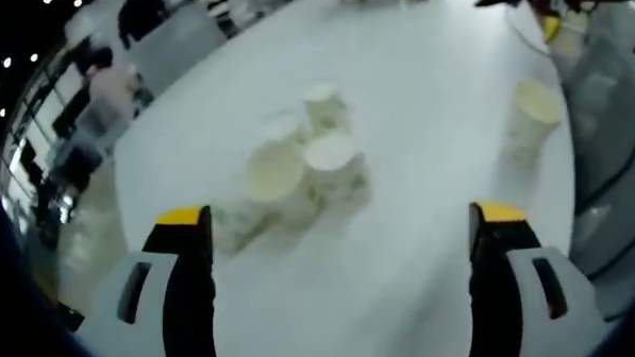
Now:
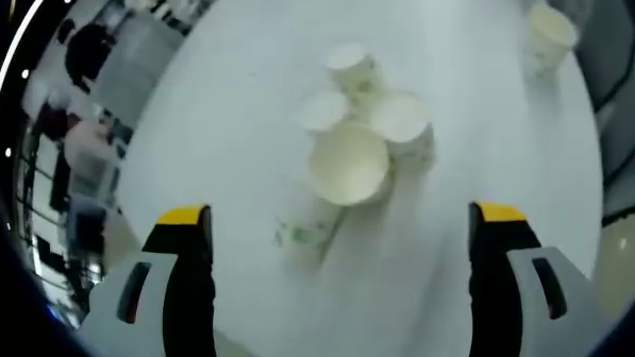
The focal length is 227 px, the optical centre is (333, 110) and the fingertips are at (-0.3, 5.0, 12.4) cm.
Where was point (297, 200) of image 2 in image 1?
[231, 192]
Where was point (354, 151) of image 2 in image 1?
[279, 164]
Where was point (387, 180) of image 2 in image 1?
[305, 201]
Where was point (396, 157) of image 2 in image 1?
[316, 185]
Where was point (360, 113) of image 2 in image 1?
[308, 140]
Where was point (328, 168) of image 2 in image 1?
[258, 171]
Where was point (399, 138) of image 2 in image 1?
[317, 166]
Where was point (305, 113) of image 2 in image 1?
[269, 126]
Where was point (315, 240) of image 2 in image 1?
[232, 226]
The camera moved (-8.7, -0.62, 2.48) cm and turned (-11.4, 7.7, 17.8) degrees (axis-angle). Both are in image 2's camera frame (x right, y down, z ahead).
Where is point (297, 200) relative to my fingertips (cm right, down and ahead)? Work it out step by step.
Match in image 1: (231, 192)
Lens distortion: too large to triangulate
Depth: about 21.8 cm
Right of the camera: about -3.6 cm
Down from the camera: about 9.3 cm
From the fingertips = (right, down, depth) - fingertips = (-3.6, 9.3, 21.8) - (-0.3, 5.0, 12.4) = (-3.3, 4.3, 9.4) cm
Between the fingers? no
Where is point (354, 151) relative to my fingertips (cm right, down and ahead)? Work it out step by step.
Match in image 1: (279, 164)
Lens distortion: small
With the camera's turn undone = (279, 164) rotated by (11.4, -7.7, -17.8) degrees = (261, 138)
Parallax in x = 261 - 354 = -93 px
Pixels from centre = 261 - 333 = -72 px
Depth = (focal length * move right - pixels from centre * move ahead) / parallax = (227 * (-8.7) - (-72) * 2.48) / (-93) = (-1974.9 - (-178.56)) / (-93) = -1796.34 / (-93) = 19.3 cm
Right of the camera = (x - centre x) * depth / focal length = (354 - 333) * 19.3 / 227 = 1.8 cm
Down from the camera = (y - centre y) * depth / focal length = (151 - 110) * 19.3 / 227 = 3.5 cm
From the fingertips = (right, down, depth) - fingertips = (1.8, 3.5, 19.3) - (-0.3, 5.0, 12.4) = (2.1, -1.5, 6.9) cm
Between the fingers? no
